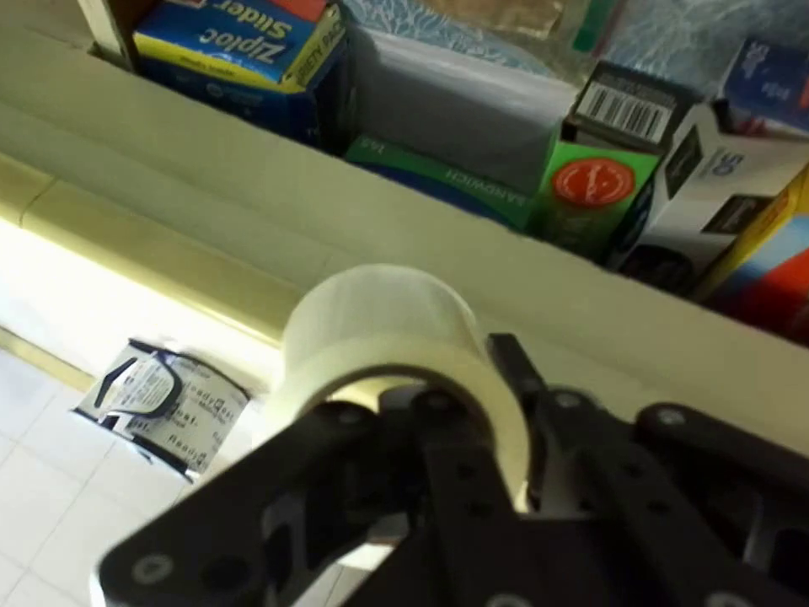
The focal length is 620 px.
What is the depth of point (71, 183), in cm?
27.5
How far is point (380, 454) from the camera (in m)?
0.120
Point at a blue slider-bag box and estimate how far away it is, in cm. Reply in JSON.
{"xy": [243, 56], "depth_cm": 32.2}
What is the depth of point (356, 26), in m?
0.345
